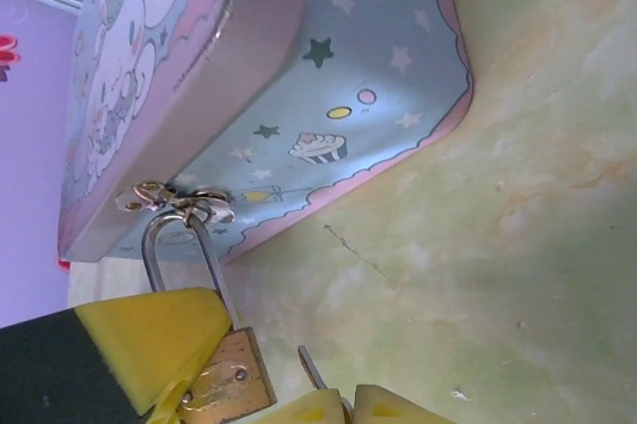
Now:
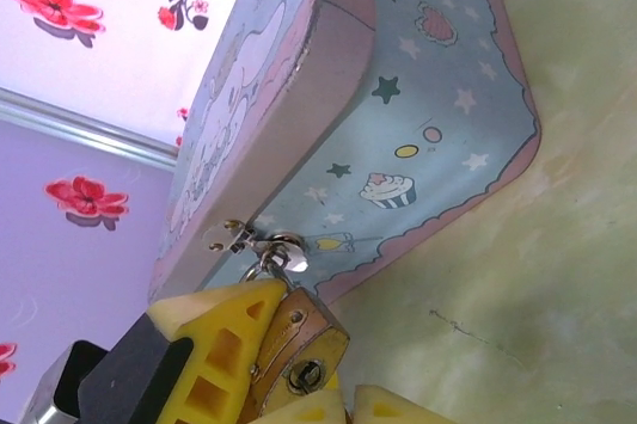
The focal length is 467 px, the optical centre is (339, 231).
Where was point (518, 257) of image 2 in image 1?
[396, 193]
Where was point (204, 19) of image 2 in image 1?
out of view
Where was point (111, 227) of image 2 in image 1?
[2, 77]
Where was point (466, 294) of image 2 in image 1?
[354, 216]
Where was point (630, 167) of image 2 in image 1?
[488, 134]
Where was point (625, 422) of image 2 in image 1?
[449, 336]
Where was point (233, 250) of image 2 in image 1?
moved
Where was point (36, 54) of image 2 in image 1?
out of view
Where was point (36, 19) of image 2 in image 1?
out of view
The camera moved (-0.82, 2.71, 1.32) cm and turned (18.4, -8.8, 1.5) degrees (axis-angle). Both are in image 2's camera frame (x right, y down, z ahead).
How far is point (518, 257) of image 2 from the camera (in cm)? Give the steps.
In image 1: (396, 193)
Lens distortion: small
Corrected for the turn = (396, 193) rotated by (-18.4, 8.8, -1.5) degrees = (475, 344)
Parallax in y = 344 − 257 = 87 px
Pixels from centre = 344 − 231 = 113 px
Depth = (focal length × move down − pixels from centre × move ahead) / parallax = (467 × 2.71 − 113 × 1.32) / 87 = (1265.57 − 149.16) / 87 = 1116.41 / 87 = 12.8 cm
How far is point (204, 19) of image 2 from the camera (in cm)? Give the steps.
In image 1: out of view, so can't triangulate
Depth by eye ≈ 60.8 cm
